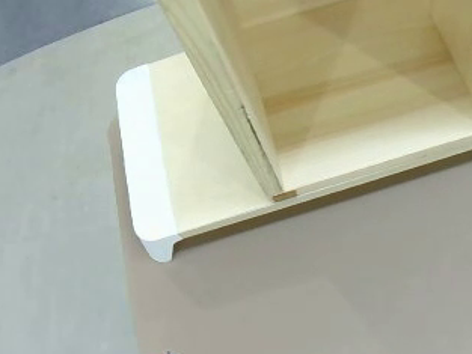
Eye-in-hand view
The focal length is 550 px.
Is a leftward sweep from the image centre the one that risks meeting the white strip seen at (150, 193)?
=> yes
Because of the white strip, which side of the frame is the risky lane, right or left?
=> left
